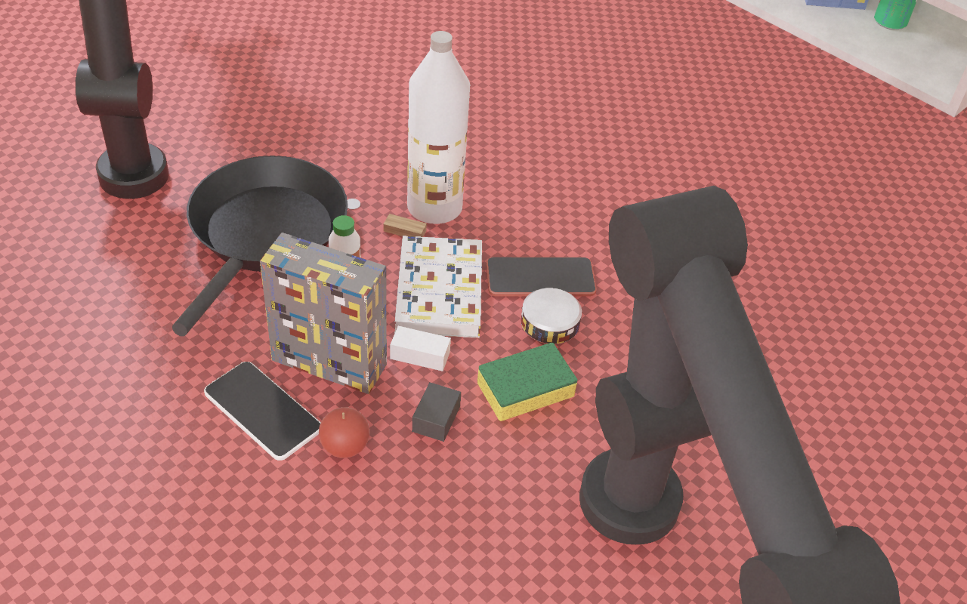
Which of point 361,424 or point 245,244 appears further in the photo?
point 245,244

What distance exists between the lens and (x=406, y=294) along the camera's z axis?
1579 mm

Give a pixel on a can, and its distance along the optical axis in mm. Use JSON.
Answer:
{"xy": [551, 315], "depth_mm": 1555}

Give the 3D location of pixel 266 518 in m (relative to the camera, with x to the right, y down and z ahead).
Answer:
(-0.265, 0.264, 1.341)

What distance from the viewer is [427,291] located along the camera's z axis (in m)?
1.587

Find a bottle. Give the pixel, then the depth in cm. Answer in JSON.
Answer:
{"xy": [437, 134], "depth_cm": 159.7}

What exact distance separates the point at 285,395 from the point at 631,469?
0.478m

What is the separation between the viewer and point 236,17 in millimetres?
2087

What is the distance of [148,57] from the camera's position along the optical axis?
1.981 metres

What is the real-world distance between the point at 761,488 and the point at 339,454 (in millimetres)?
575

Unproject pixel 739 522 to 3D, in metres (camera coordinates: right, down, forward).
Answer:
(0.320, 0.277, 1.378)

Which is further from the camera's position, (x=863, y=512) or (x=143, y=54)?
(x=143, y=54)

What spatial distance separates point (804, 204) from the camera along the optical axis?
1812 mm

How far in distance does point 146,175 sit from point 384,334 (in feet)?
1.707

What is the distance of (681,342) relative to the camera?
106.8 centimetres

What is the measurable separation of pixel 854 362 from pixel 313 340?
0.766 meters

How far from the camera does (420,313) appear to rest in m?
1.555

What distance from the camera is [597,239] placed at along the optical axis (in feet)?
5.649

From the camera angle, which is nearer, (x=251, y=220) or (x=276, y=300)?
(x=276, y=300)
